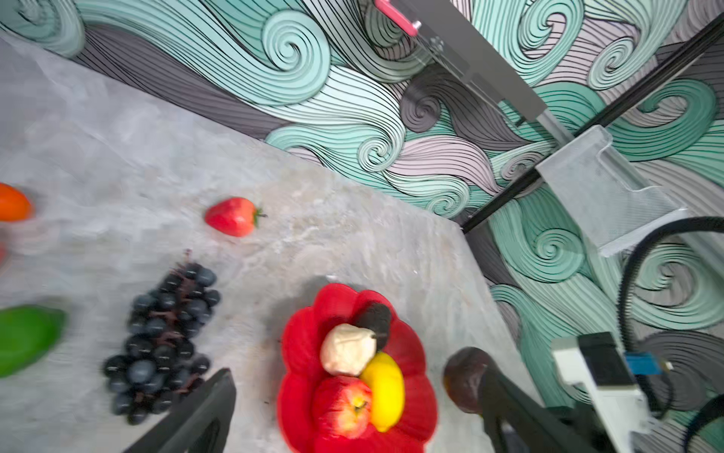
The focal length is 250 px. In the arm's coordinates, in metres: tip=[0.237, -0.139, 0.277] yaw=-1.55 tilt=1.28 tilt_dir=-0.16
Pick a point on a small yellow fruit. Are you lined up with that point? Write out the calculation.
Small yellow fruit: at (380, 375)
Going straight down, the gripper lands at: (219, 449)
Gap right in the picture ≈ 0.168 m
Gap up in the picture ≈ 0.077 m
Picture right, in the arm's axes = (cos(yaw), sin(yaw)) = (cos(-1.55), sin(-1.55)) = (0.021, -1.000)
Picture up, in the arm's axes = (-sin(yaw), cos(yaw)) = (1.000, 0.021)
Move = gap right × picture right + gap up × picture up = 0.168 × (0.021, -1.000) + 0.077 × (1.000, 0.021) = (0.081, -0.166) m
New position = tip + move = (0.237, -0.139) + (0.081, -0.166) = (0.318, -0.305) m
Length of the move = √(0.081² + (-0.166)²) = 0.185 m
Lined up (within 0.02 m)? 0.185 ≥ 0.02, so no
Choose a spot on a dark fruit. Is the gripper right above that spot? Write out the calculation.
Dark fruit: at (117, 364)
Going straight down, the gripper lands at: (219, 449)
Gap right in the picture ≈ -0.115 m
Gap up in the picture ≈ 0.051 m
Picture right, in the arm's axes = (cos(yaw), sin(yaw)) = (cos(-1.55), sin(-1.55)) = (0.021, -1.000)
Picture up, in the arm's axes = (-sin(yaw), cos(yaw)) = (1.000, 0.021)
Move = gap right × picture right + gap up × picture up = -0.115 × (0.021, -1.000) + 0.051 × (1.000, 0.021) = (0.049, 0.116) m
New position = tip + move = (0.237, -0.139) + (0.049, 0.116) = (0.286, -0.023) m
Length of the move = √(0.049² + 0.116²) = 0.126 m
Lined up (within 0.02 m)? 0.126 ≥ 0.02, so no
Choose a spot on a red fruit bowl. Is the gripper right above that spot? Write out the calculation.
Red fruit bowl: at (340, 302)
Going straight down, the gripper lands at: (219, 449)
Gap right in the picture ≈ 0.117 m
Gap up in the picture ≈ 0.176 m
Picture right, in the arm's axes = (cos(yaw), sin(yaw)) = (cos(-1.55), sin(-1.55)) = (0.021, -1.000)
Picture up, in the arm's axes = (-sin(yaw), cos(yaw)) = (1.000, 0.021)
Move = gap right × picture right + gap up × picture up = 0.117 × (0.021, -1.000) + 0.176 × (1.000, 0.021) = (0.178, -0.113) m
New position = tip + move = (0.237, -0.139) + (0.178, -0.113) = (0.415, -0.252) m
Length of the move = √(0.178² + (-0.113)²) = 0.211 m
Lined up (within 0.02 m)? 0.211 ≥ 0.02, so no
